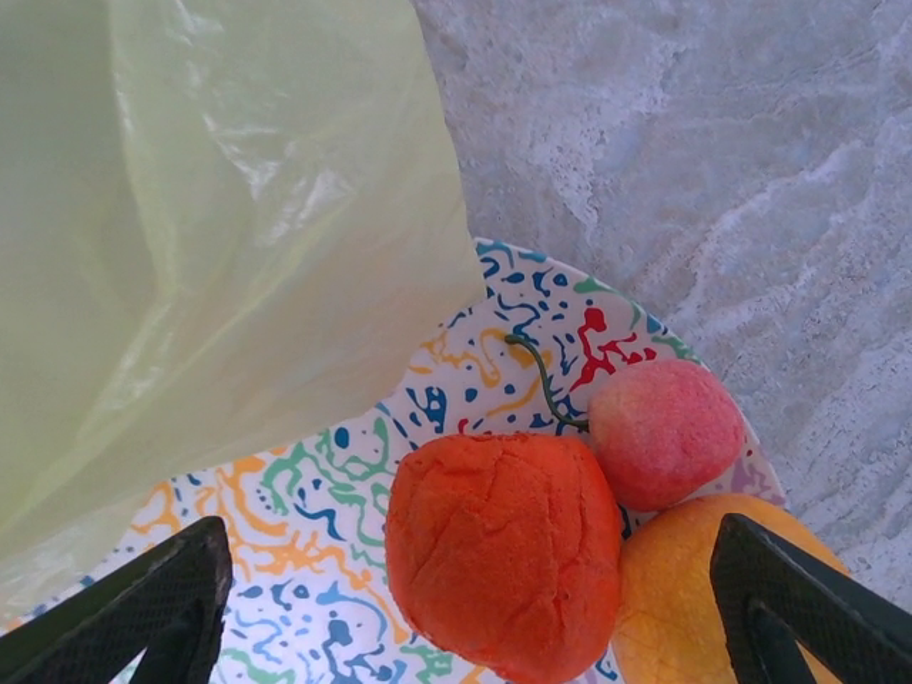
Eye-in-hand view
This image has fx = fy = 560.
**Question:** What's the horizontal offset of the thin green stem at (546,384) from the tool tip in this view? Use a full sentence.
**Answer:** Lining my fingers up with the thin green stem at (546,384) takes a sideways move of 23mm to the right.

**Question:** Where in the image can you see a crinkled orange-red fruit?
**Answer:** (499,547)

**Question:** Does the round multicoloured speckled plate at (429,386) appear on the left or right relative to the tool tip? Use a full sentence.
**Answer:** To line up with the round multicoloured speckled plate at (429,386), the gripper must shift left.

